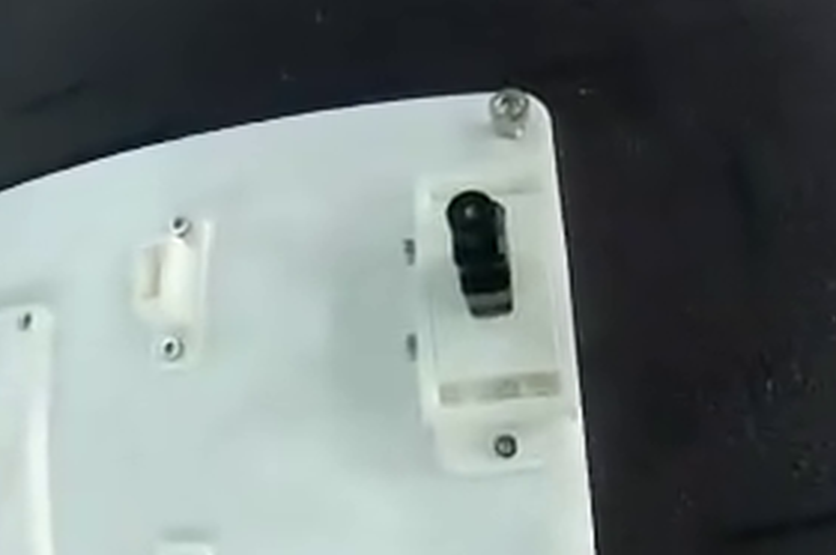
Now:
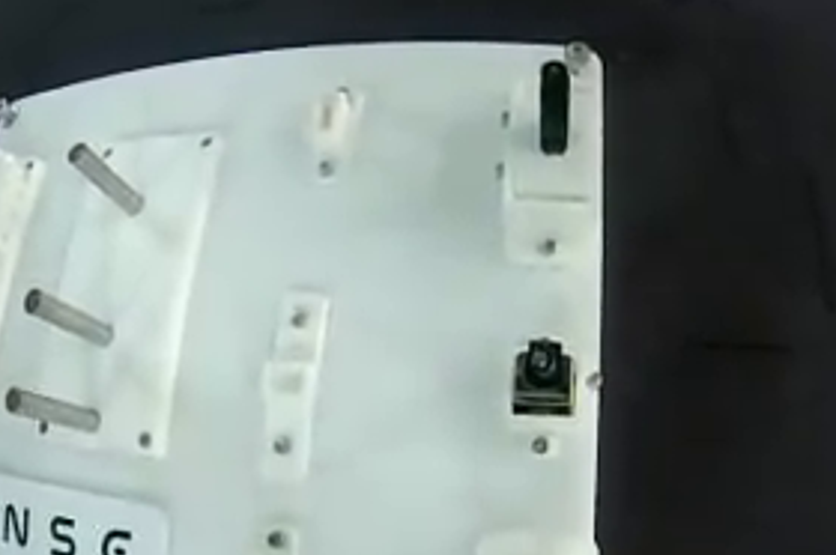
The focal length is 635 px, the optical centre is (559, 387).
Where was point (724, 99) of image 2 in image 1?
[730, 144]
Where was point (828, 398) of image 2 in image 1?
out of view
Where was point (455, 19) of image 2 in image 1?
[332, 72]
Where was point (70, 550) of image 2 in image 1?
out of view
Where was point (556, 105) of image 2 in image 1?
[481, 252]
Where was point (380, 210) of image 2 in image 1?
[255, 406]
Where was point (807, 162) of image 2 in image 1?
out of view
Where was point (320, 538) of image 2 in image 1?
out of view
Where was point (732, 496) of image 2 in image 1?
out of view
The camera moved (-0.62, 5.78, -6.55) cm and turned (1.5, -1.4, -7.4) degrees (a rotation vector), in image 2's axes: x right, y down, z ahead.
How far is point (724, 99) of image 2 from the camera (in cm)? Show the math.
In image 1: (730, 144)
Lens distortion: too large to triangulate
Depth ≈ 22.4 cm
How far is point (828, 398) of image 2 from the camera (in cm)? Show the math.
In image 1: out of view, so can't triangulate
Depth ≈ 20.3 cm
